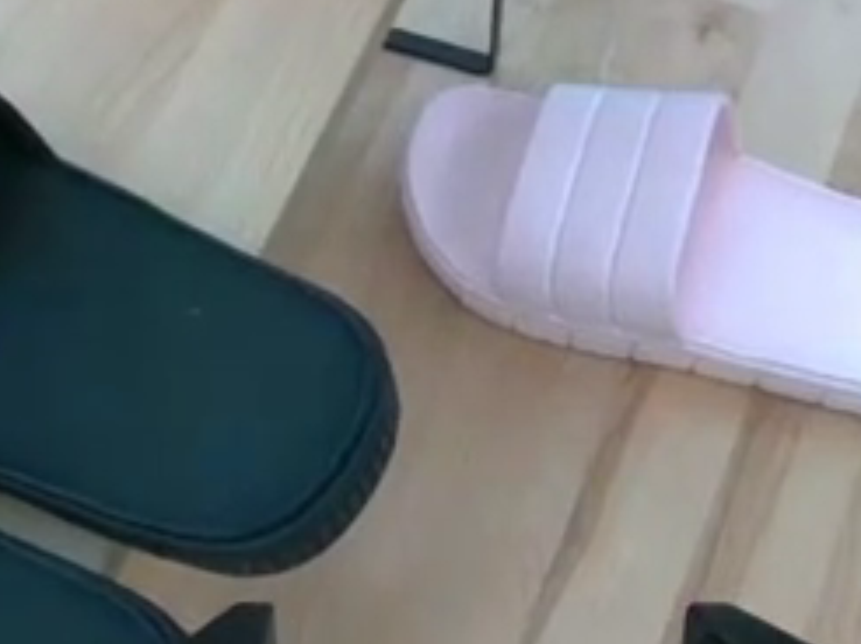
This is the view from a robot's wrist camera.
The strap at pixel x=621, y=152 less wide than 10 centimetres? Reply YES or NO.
YES
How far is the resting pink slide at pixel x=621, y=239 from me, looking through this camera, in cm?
41.5 centimetres
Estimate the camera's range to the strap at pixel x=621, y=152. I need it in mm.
424 millimetres
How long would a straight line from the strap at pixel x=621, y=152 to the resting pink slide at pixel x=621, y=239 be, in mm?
35 millimetres
